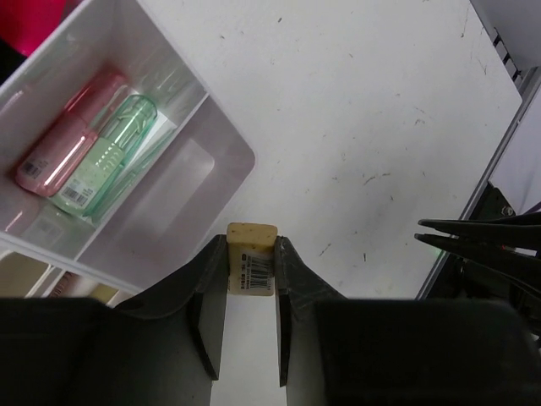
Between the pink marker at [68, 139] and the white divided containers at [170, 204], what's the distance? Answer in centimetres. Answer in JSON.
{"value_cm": 7.6}
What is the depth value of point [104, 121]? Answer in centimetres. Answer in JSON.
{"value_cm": 19.9}
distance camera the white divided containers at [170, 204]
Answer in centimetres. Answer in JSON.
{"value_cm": 23.6}
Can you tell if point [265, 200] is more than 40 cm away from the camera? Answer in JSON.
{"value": false}
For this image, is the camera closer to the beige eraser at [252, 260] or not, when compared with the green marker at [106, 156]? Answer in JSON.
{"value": true}
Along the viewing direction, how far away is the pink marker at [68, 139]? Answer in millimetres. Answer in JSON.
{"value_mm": 187}
